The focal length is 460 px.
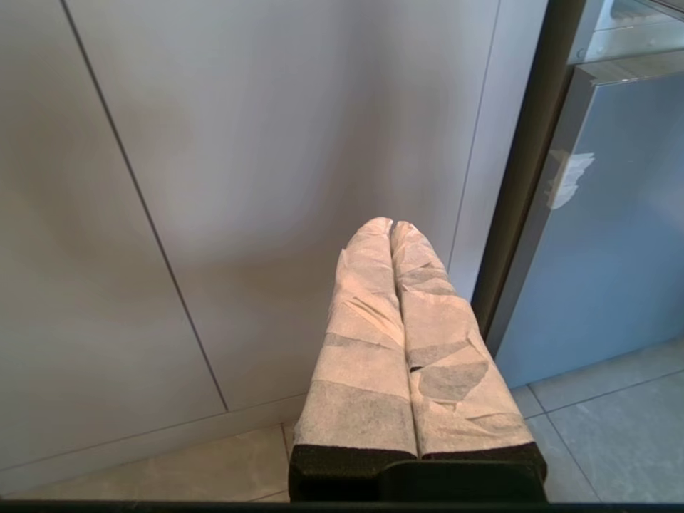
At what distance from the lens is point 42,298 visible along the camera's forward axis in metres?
0.64

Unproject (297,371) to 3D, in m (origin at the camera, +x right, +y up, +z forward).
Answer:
(-0.094, -0.232, 0.953)

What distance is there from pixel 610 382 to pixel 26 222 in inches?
48.96

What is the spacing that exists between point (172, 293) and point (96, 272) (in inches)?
4.24

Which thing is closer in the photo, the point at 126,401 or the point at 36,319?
the point at 36,319

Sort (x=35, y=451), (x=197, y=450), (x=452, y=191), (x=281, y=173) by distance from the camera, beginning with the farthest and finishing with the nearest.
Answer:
(x=197, y=450) → (x=35, y=451) → (x=452, y=191) → (x=281, y=173)

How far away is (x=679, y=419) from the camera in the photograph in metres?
1.08

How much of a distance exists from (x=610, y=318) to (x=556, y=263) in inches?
12.97

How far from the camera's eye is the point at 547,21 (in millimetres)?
615

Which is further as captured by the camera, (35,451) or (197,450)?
(197,450)

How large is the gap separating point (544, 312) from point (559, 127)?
1.317 feet

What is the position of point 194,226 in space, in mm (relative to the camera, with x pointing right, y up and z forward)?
(-201, 41, 636)

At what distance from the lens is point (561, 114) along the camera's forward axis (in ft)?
2.12

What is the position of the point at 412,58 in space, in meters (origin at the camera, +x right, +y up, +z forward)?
(0.082, 0.237, 0.564)

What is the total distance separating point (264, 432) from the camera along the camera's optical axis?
1066 mm

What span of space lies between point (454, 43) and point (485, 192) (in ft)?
0.87

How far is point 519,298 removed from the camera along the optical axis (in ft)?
2.81

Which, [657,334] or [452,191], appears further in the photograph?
[657,334]

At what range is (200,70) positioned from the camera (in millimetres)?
500

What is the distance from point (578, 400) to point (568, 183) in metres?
0.68

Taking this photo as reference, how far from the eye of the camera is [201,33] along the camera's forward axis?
47.6 centimetres

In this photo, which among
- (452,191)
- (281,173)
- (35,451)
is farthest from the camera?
(35,451)

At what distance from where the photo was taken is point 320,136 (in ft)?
1.97
